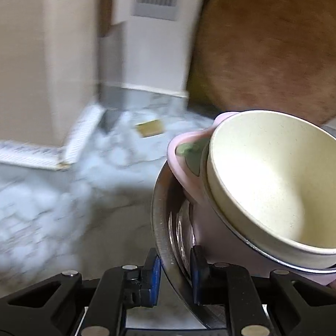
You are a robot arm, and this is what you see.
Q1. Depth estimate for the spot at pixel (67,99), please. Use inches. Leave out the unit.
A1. 13.0

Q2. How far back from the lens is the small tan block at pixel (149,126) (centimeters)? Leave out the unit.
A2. 51.2

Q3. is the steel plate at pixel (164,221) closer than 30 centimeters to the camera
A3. Yes

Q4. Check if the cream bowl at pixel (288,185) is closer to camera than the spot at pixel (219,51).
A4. Yes

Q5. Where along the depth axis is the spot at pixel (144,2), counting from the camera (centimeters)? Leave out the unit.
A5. 41.7

